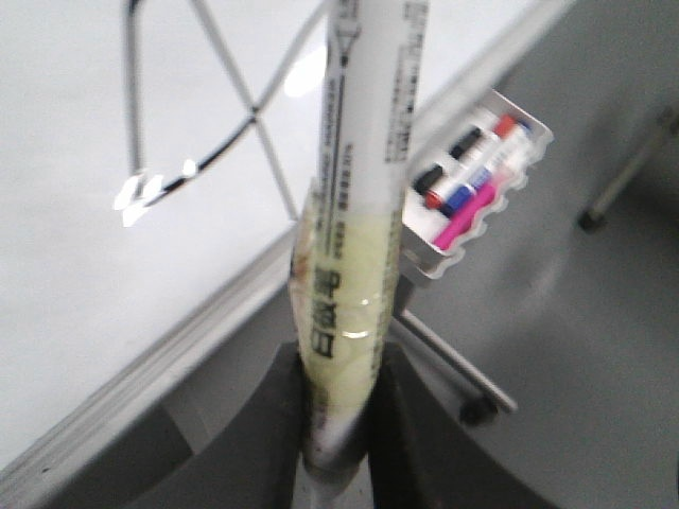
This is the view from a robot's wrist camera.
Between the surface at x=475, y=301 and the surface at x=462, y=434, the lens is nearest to the surface at x=462, y=434.
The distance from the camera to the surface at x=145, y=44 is 8.3 in.
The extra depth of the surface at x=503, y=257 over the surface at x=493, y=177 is 30.1 in.
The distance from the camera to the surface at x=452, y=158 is 20.1 in.
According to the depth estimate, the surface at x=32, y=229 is 7.4 in from the camera.
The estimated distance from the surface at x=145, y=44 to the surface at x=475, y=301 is 42.5 in.
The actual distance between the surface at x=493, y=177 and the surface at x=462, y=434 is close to 17.6 in.
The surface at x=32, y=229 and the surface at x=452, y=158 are 15.6 in apart.
